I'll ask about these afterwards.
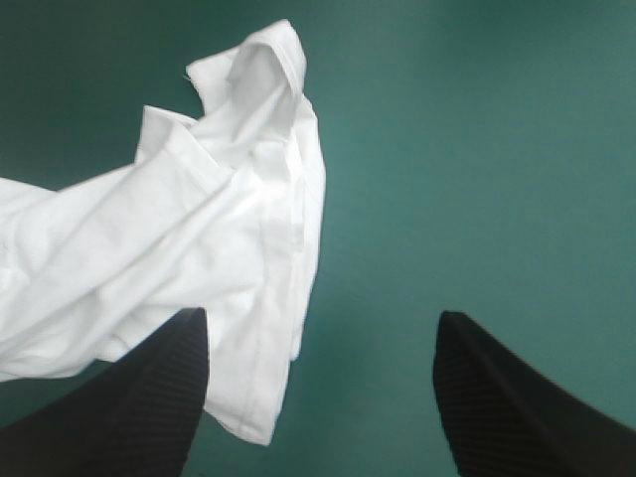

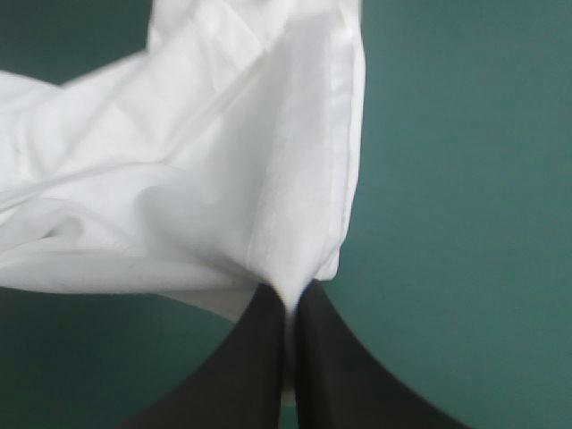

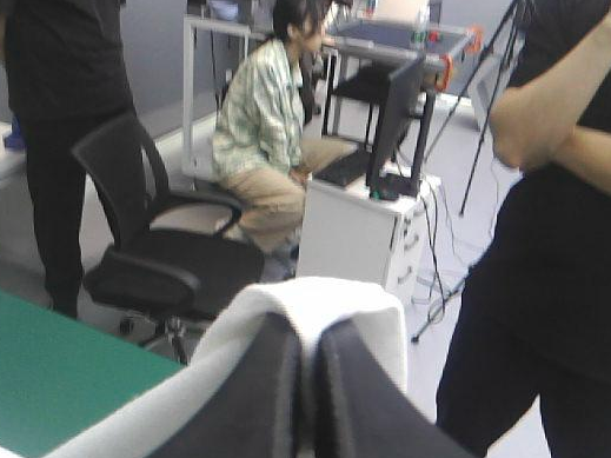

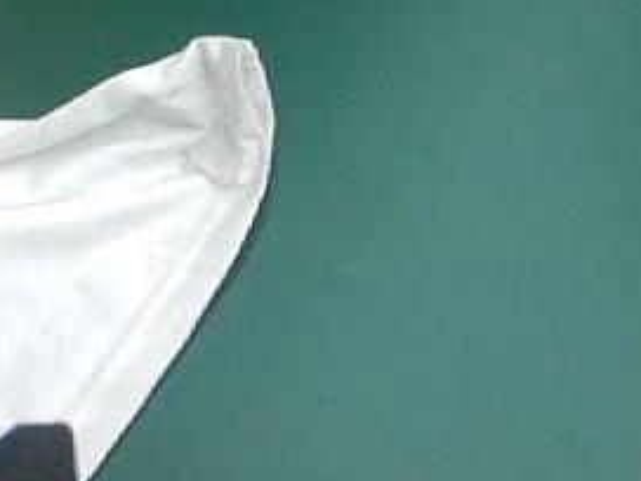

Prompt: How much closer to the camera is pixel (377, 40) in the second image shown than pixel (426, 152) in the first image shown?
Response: 76 millimetres

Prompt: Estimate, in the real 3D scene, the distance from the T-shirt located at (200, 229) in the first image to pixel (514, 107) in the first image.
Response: approximately 264 millimetres

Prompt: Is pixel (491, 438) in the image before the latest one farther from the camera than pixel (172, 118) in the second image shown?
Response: yes

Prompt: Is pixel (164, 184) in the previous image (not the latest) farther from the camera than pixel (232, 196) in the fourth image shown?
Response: yes

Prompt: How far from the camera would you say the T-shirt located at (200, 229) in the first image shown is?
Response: approximately 364 millimetres

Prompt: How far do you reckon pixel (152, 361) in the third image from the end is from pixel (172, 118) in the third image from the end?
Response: approximately 164 millimetres

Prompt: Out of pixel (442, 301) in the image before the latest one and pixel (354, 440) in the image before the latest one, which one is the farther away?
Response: pixel (442, 301) in the image before the latest one

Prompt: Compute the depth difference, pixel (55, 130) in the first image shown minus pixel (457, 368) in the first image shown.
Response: approximately 281 millimetres

